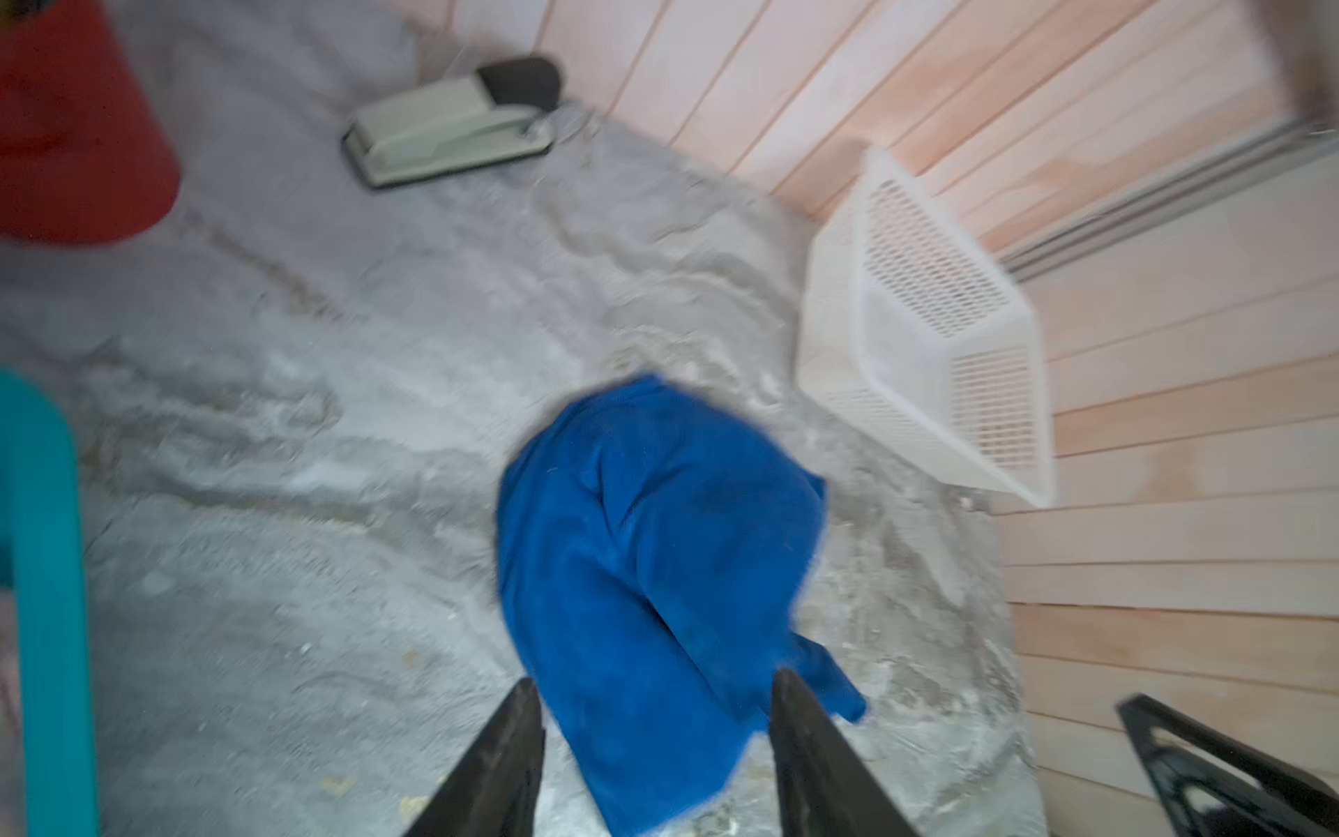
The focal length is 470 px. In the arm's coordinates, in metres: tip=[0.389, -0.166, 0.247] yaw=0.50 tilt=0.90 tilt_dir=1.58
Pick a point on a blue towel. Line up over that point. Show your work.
Blue towel: at (662, 515)
Where the gripper would land: (456, 626)
Offset right in the picture ≈ 0.114 m
Offset up in the picture ≈ 0.063 m
Picture right, in the arm's axes = (cos(yaw), sin(yaw)) = (cos(0.50), sin(0.50)) = (0.878, 0.479)
Picture up, in the arm's axes = (-sin(yaw), cos(yaw)) = (-0.479, 0.878)
Move = offset right × picture right + offset up × picture up = 0.114 × (0.878, 0.479) + 0.063 × (-0.479, 0.878) = (0.070, 0.110) m
Goal = tip + move = (0.389, -0.166) + (0.070, 0.110) = (0.459, -0.056) m
Distance to move = √(0.070² + 0.110²) = 0.130 m
Lined up before moving (within 0.02 m)? 0.130 ≥ 0.02, so no
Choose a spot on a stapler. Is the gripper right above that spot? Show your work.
Stapler: at (453, 126)
Where the gripper would land: (456, 626)
Offset right in the picture ≈ -0.042 m
Offset up in the picture ≈ 0.291 m
Picture right, in the arm's axes = (cos(yaw), sin(yaw)) = (cos(0.50), sin(0.50)) = (0.878, 0.479)
Picture up, in the arm's axes = (-sin(yaw), cos(yaw)) = (-0.479, 0.878)
Move = offset right × picture right + offset up × picture up = -0.042 × (0.878, 0.479) + 0.291 × (-0.479, 0.878) = (-0.176, 0.235) m
Goal = tip + move = (0.389, -0.166) + (-0.176, 0.235) = (0.213, 0.069) m
Distance to move = √((-0.176)² + 0.235²) = 0.294 m
Lined up (within 0.02 m)? 0.294 ≥ 0.02, so no
